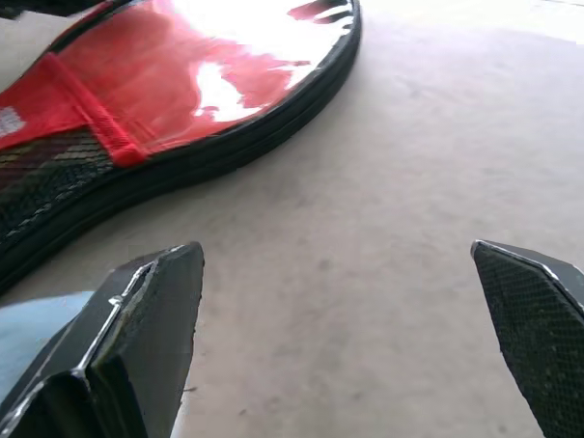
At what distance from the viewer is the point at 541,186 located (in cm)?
13.4

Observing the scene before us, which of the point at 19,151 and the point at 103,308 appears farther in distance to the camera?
the point at 19,151

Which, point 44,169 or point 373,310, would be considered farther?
point 44,169

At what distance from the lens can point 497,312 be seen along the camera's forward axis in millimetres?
88

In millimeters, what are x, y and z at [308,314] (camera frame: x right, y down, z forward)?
(5, 32, 126)

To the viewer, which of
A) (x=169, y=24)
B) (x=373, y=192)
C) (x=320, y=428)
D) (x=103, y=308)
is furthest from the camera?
(x=169, y=24)

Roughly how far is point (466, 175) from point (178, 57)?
154 mm

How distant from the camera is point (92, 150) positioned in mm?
168

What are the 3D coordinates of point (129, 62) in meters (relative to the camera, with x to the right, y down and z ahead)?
(-0.088, -0.085, 0.204)

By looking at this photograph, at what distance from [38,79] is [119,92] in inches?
2.24

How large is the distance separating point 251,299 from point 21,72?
22.2 centimetres

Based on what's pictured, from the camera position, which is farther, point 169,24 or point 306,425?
point 169,24

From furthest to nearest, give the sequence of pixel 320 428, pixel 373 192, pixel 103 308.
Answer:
1. pixel 373 192
2. pixel 320 428
3. pixel 103 308

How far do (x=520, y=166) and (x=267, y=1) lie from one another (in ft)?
0.533

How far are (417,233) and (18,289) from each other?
0.154 metres

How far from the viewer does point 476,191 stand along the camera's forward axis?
0.138 metres

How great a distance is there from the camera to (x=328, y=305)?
0.126 metres

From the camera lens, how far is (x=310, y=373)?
11.6 cm

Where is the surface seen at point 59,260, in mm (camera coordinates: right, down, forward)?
(-96, 17, 156)

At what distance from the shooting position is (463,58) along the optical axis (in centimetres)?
17.4

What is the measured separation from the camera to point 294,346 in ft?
0.397

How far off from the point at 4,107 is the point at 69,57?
0.045m

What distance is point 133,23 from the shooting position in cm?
22.6
